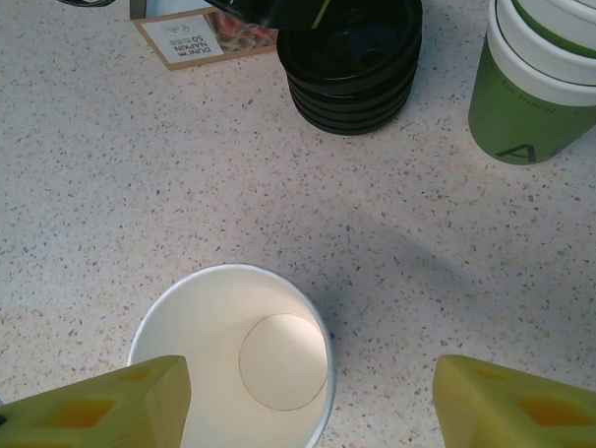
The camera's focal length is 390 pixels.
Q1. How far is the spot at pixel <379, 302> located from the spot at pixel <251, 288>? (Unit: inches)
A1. 3.9

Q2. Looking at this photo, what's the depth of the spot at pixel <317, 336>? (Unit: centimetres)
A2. 25.3

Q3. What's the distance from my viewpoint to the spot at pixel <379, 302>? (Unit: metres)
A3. 0.253

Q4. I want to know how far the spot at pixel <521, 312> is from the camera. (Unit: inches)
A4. 9.2

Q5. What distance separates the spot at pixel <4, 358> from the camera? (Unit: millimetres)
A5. 294

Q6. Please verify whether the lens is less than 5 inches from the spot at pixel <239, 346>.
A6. nope

